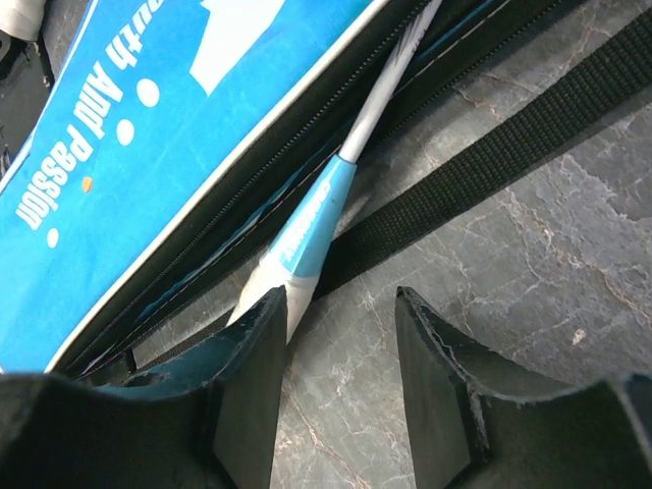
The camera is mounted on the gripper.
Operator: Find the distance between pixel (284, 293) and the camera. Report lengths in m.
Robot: 0.137 metres
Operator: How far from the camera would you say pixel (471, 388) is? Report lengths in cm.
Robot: 6.5 centimetres
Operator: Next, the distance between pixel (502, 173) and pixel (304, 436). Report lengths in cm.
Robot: 14.1 centimetres
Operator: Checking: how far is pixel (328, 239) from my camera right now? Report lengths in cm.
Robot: 16.7 centimetres
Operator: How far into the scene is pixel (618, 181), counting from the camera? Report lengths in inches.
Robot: 5.4 inches
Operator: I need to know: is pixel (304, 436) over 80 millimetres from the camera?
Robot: Yes
